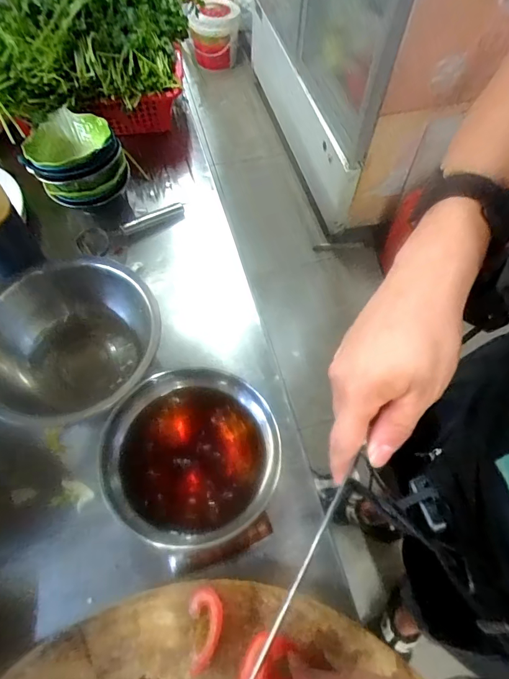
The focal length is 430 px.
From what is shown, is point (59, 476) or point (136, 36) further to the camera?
point (136, 36)

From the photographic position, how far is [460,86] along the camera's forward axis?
124.7 centimetres

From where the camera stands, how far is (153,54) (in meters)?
0.677

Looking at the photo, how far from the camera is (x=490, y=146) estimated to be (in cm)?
31.2

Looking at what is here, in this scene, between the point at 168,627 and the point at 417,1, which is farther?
the point at 417,1

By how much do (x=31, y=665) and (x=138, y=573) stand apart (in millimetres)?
113

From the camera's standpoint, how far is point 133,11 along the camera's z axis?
67.4 centimetres

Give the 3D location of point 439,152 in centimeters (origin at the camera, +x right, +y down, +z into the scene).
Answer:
(60.4, -61.1, 139.9)

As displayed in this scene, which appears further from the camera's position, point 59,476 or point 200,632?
point 59,476

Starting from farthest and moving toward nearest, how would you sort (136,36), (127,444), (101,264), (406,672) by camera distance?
1. (136,36)
2. (101,264)
3. (127,444)
4. (406,672)

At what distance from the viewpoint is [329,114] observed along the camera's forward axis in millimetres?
1305

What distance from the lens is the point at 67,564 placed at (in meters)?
0.448

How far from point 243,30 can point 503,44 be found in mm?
1409

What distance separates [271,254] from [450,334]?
1495 millimetres

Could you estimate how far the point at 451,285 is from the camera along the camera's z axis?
0.250 meters

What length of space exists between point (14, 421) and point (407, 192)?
55.61 inches

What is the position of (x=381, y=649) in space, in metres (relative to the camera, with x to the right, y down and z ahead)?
(0.103, 0.251, 0.347)

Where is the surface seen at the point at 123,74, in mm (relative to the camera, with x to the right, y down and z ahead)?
(-200, -405, 655)

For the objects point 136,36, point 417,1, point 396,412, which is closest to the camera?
point 396,412

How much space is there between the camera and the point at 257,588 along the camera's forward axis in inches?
14.60

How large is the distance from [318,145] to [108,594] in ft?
4.566

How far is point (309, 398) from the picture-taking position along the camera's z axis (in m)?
1.350

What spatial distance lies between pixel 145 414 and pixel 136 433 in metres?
0.022
